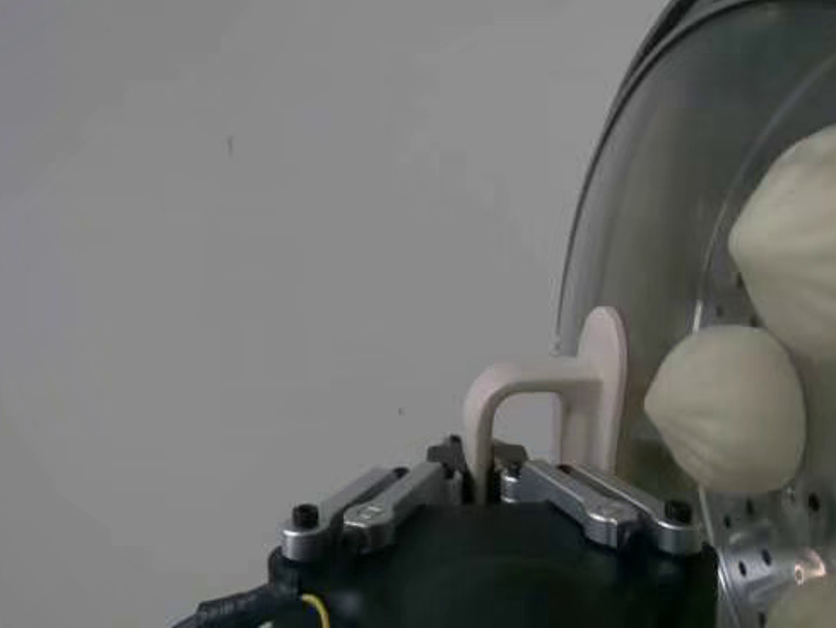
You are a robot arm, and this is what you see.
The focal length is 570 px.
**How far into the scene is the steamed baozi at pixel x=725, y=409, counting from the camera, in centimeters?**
The steamed baozi at pixel x=725, y=409 lies at roughly 23.1 cm from the camera.

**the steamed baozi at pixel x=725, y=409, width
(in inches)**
The width of the steamed baozi at pixel x=725, y=409 is 2.6 in.

